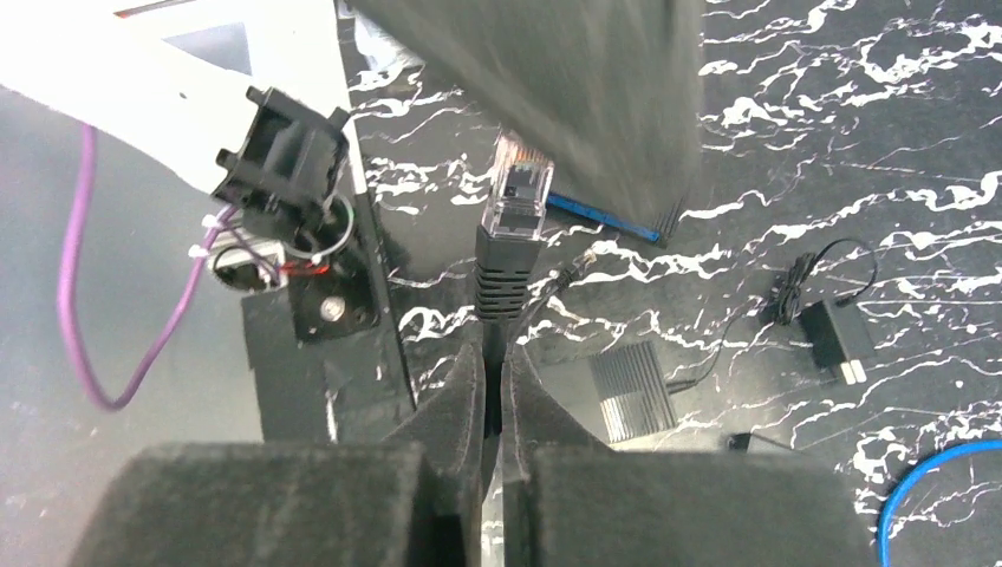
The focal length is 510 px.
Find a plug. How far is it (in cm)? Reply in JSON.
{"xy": [833, 321], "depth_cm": 38.0}
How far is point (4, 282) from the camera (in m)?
0.452
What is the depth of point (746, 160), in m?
0.462
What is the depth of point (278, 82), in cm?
51.4
